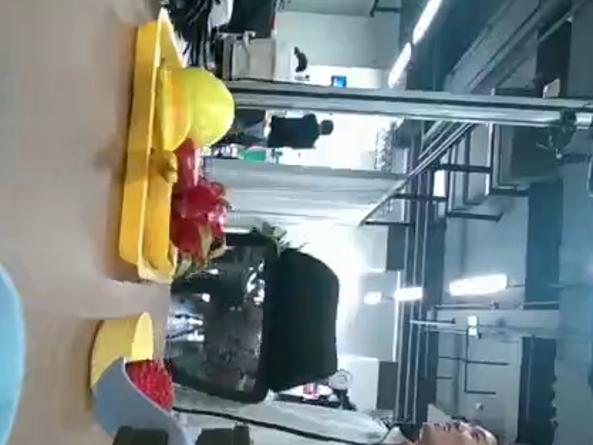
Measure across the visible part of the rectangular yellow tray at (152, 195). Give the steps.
Real size ≈ 31.0 cm
Opposite edges: (145, 277), (156, 19)
Apparent size = √((156 − 145)² + (277 − 19)²) = 258 px
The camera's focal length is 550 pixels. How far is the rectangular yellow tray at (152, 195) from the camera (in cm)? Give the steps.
Depth = focal length × real size / apparent size = 550 × 31.0 / 258 = 66.1 cm
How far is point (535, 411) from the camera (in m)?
5.26
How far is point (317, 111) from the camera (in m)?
1.01
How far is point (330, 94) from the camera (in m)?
0.99
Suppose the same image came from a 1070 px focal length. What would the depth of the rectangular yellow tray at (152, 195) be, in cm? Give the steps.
Depth = focal length × real size / apparent size = 1070 × 31.0 / 258 = 128.6 cm
